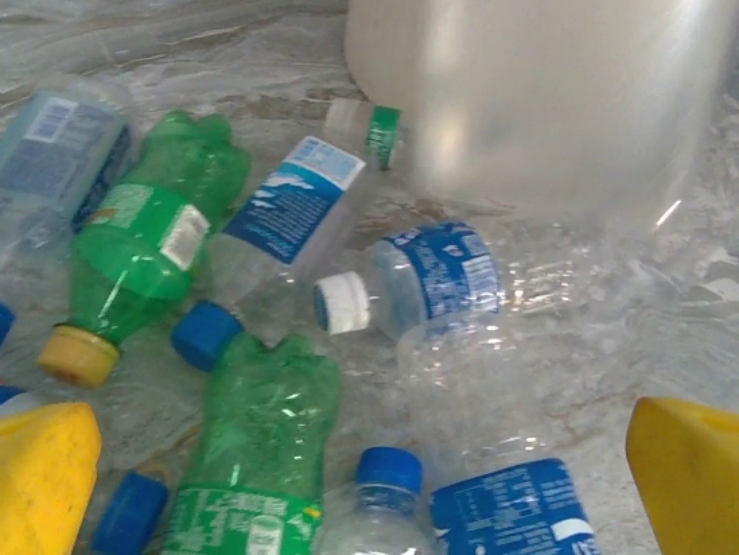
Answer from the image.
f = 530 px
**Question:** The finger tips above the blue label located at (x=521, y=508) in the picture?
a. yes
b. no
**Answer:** a

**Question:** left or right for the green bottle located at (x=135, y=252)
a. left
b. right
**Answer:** a

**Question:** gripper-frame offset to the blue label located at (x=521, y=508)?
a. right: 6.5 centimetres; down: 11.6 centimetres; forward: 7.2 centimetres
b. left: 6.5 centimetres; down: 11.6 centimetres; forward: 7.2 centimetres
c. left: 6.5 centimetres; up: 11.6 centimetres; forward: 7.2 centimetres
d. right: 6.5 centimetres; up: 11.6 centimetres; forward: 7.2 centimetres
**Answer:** a

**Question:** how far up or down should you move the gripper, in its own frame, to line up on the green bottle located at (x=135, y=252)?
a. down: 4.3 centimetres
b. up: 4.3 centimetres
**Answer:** a

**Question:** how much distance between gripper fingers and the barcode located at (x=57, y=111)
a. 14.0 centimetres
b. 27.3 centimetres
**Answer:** b

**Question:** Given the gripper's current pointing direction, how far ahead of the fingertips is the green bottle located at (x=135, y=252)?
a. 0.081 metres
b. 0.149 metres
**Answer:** b

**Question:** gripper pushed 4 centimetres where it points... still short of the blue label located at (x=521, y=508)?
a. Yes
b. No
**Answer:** a

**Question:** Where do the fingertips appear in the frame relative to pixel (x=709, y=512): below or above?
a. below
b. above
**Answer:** b

